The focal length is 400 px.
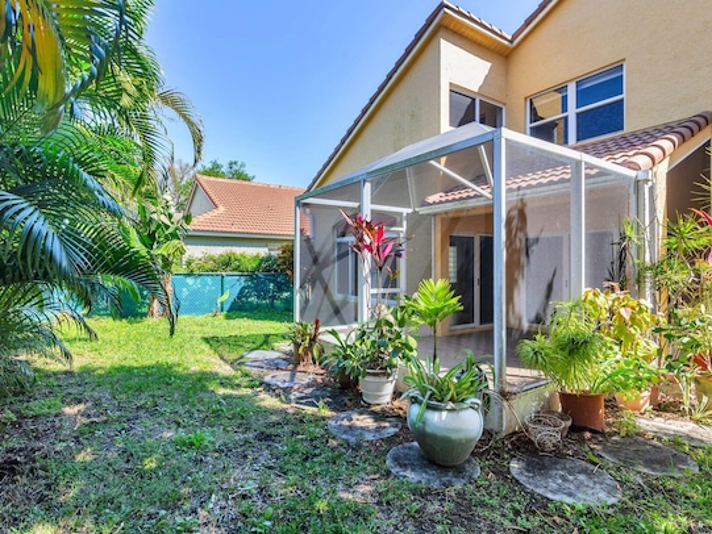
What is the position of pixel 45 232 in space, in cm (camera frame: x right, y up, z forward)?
(-215, 24, 269)

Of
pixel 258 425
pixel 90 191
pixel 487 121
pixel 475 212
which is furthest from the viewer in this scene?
pixel 487 121

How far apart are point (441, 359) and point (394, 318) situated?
168 cm

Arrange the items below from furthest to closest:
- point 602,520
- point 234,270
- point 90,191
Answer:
point 234,270
point 90,191
point 602,520

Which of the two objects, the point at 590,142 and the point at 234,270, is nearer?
the point at 590,142

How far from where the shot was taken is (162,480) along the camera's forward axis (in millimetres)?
3557

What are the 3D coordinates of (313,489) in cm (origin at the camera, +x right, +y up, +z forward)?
(-37, -194, 345)

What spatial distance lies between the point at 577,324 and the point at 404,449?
2507mm

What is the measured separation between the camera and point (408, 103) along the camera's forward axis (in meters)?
11.1

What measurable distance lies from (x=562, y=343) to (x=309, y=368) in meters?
4.29

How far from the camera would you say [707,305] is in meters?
5.43

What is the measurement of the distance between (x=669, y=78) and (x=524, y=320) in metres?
6.97

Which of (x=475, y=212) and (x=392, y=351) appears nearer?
(x=392, y=351)

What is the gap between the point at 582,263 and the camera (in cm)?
528

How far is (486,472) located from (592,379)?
6.23 ft

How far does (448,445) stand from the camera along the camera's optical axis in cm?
373

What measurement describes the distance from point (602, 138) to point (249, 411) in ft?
31.1

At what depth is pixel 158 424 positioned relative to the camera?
4803 mm

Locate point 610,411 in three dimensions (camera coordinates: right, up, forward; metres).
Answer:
(3.38, -1.92, 5.36)

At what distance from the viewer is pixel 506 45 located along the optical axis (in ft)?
36.6

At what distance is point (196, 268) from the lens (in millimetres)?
15777

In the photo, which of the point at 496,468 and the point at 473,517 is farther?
the point at 496,468

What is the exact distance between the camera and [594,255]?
575 centimetres
